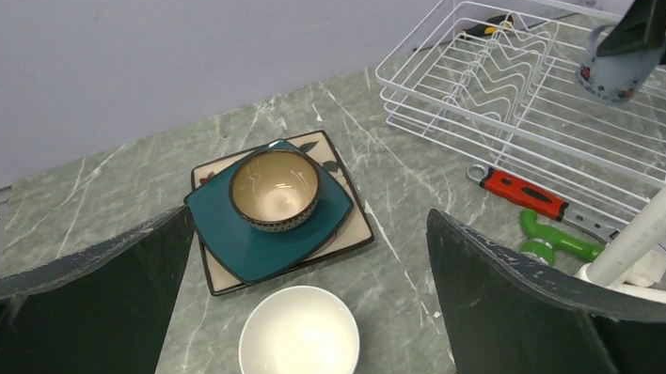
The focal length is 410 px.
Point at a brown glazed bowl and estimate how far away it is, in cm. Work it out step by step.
Pixel: (275, 183)
Endpoints: (229, 190), (319, 190)
Size in pixels = 319 - 229 = 90 px
Actual size ≈ 10.9 cm
Distance from the camera = focal length * actual size / size in pixels = 410 * 10.9 / 90 = 49.7 cm
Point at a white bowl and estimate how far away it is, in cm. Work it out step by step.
Pixel: (300, 335)
Endpoints: (240, 339), (358, 339)
Size in pixels = 358 - 240 = 118 px
Actual size ≈ 11.7 cm
Distance from the camera = focal length * actual size / size in pixels = 410 * 11.7 / 118 = 40.7 cm
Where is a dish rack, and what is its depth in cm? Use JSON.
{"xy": [483, 94], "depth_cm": 67.8}
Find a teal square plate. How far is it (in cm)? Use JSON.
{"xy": [255, 254], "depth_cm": 49.2}
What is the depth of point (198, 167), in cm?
61.3
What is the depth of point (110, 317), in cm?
9.3
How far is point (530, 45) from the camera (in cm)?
74.7
